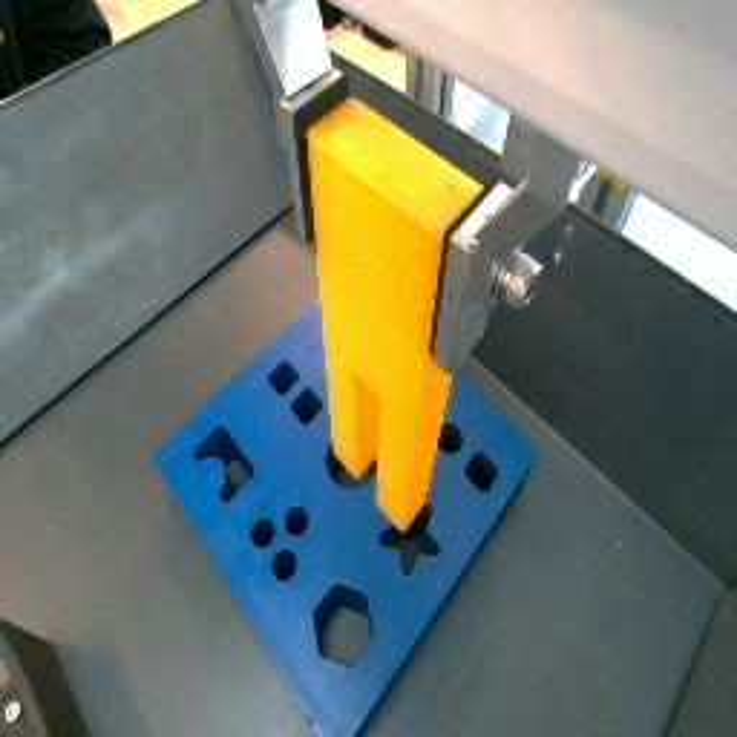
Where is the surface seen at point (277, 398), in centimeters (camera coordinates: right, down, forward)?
(-7.1, 2.0, 38.9)

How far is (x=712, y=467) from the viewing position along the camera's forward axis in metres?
0.333

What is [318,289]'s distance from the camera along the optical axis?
509 millimetres

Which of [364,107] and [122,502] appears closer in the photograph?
[364,107]

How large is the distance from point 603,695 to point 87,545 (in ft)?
1.385

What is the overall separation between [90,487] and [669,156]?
0.464 metres

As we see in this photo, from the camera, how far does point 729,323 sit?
0.295 metres

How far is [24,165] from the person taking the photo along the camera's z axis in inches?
17.55

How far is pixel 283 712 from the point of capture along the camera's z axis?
0.326 metres

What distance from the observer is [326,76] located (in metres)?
0.130

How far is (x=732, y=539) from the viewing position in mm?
340

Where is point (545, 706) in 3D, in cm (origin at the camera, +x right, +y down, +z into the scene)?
(13.5, 18.5, 32.4)

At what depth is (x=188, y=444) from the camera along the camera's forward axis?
371mm

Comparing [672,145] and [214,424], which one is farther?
[214,424]

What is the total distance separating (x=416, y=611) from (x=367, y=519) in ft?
0.198

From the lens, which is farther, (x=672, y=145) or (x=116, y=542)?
(x=116, y=542)

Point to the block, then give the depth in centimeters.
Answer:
[375,346], 15.7 centimeters

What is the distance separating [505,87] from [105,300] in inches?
19.31
